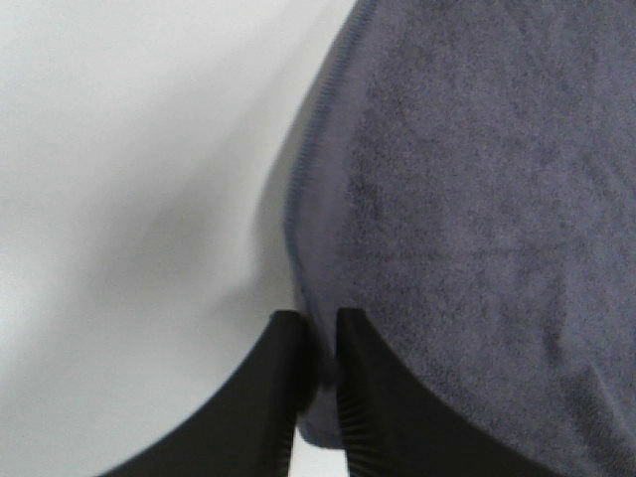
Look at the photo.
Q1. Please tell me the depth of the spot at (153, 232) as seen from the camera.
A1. 153 mm

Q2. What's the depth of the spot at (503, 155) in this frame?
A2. 225 mm

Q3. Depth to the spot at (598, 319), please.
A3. 256 mm

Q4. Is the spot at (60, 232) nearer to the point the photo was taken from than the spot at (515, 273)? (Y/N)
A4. Y

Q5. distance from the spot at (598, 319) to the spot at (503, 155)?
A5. 106 mm

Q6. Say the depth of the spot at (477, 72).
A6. 218 mm

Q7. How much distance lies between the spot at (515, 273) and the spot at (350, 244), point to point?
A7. 91 mm

